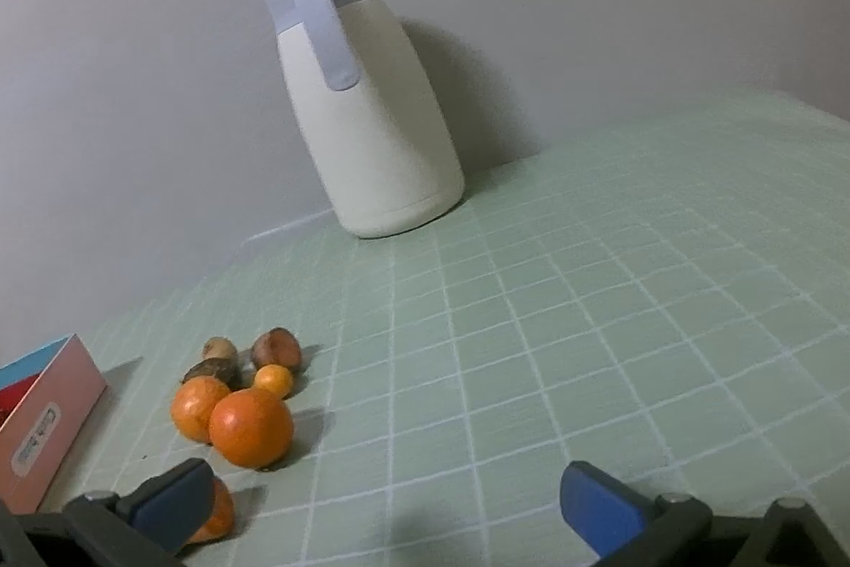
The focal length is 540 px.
Check whether the width of the orange @ (252, 428) is under 3 inches.
A) No
B) Yes
Answer: B
Quick check: how far is the box @ (1, 438) from the orange @ (252, 428)?
A) 2.3 inches
B) 8.2 inches
C) 4.4 inches
Answer: B
